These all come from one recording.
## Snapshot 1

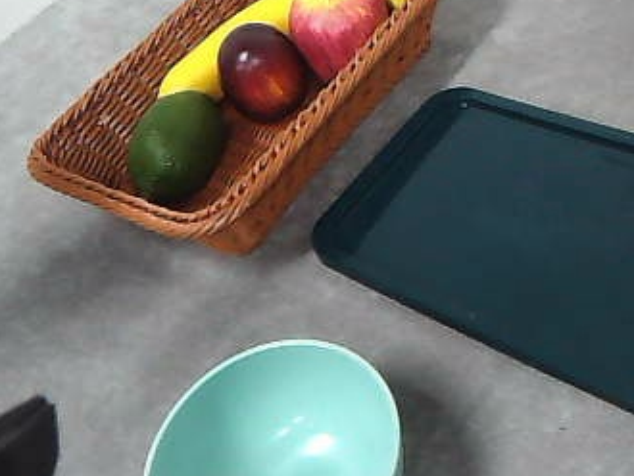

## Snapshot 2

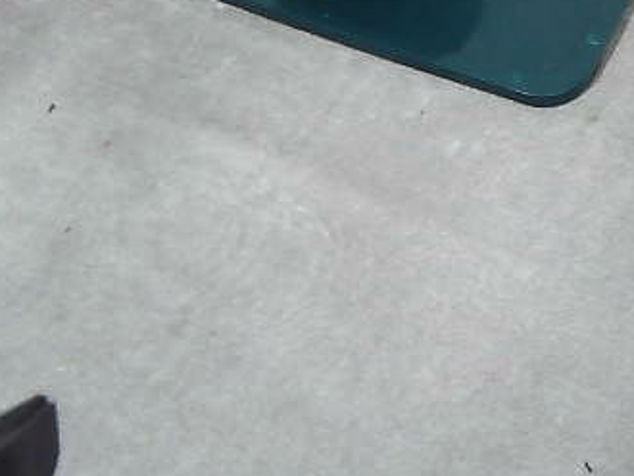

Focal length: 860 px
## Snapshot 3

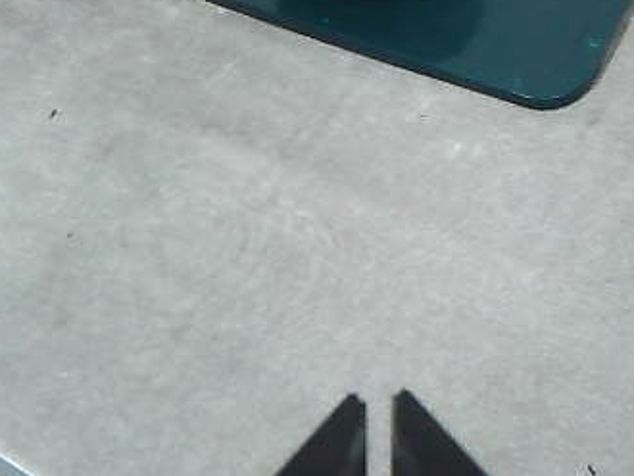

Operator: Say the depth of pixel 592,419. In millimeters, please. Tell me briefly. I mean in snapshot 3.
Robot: 338 millimetres, roughly.
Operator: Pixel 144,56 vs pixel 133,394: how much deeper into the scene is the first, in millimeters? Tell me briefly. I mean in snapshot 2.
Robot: by 86 millimetres
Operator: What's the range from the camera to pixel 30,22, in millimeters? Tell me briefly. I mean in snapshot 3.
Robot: Pixel 30,22 sits about 503 millimetres away.
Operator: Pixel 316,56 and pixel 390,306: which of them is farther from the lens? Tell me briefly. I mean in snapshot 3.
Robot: Pixel 316,56, I'd say.
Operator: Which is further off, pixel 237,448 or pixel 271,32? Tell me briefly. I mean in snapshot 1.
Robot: That's pixel 271,32.
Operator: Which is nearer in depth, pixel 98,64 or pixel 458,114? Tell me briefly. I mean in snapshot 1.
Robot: pixel 458,114
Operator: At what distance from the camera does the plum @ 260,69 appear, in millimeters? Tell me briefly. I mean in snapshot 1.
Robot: It's 581 millimetres away.
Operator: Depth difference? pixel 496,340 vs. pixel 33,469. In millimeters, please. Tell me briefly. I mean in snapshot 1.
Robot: 330 millimetres.
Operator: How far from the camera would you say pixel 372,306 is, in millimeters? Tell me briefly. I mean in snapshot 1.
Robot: About 498 millimetres from the camera.
